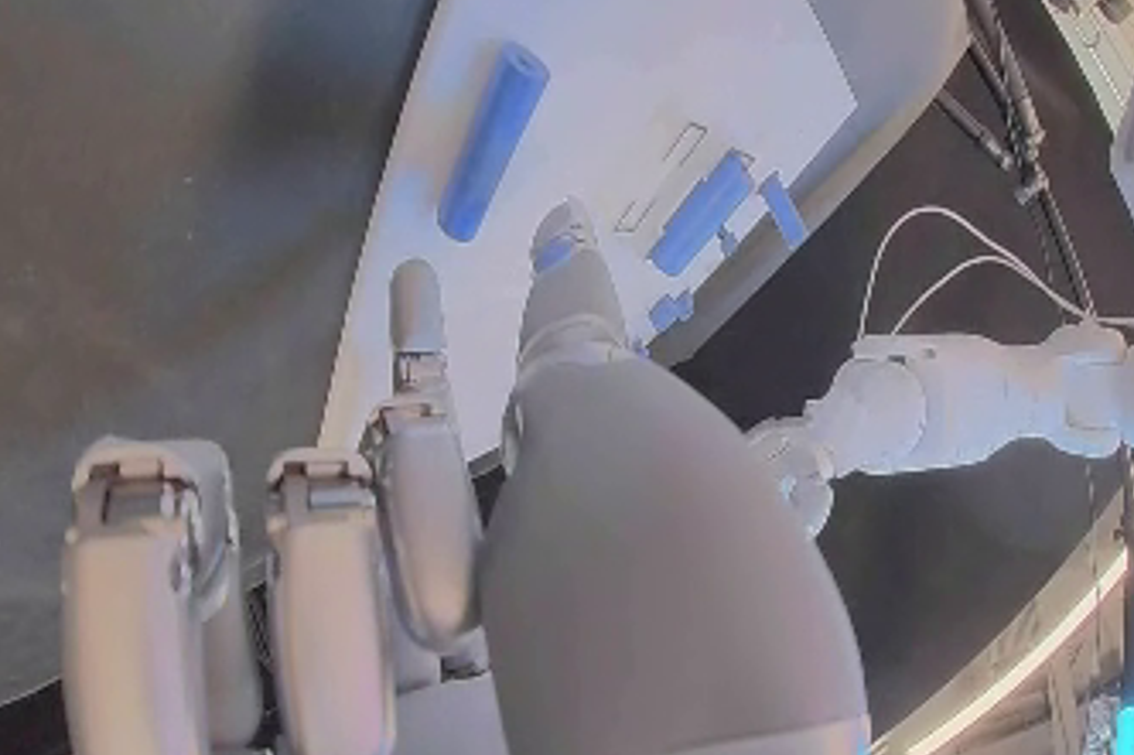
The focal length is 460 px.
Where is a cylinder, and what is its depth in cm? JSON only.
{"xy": [486, 141], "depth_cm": 11.7}
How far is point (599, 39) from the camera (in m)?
0.12
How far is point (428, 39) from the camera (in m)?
0.10
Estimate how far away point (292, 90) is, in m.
0.09
